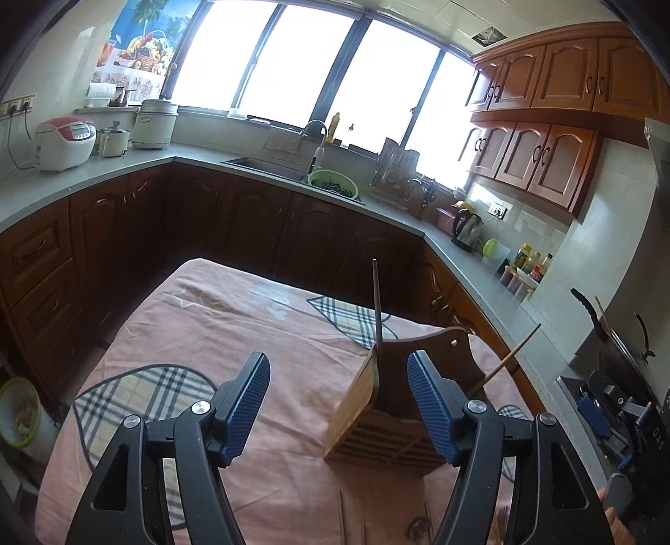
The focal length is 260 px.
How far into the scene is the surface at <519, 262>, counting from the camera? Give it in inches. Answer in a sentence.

The surface at <519, 262> sits 46.8 inches from the camera.

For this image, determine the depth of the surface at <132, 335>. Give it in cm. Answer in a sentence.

The surface at <132, 335> is at a depth of 24.5 centimeters.

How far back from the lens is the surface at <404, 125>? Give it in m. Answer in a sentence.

The estimated depth of the surface at <404, 125> from the camera is 1.659 meters.

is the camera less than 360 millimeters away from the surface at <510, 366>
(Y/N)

N.

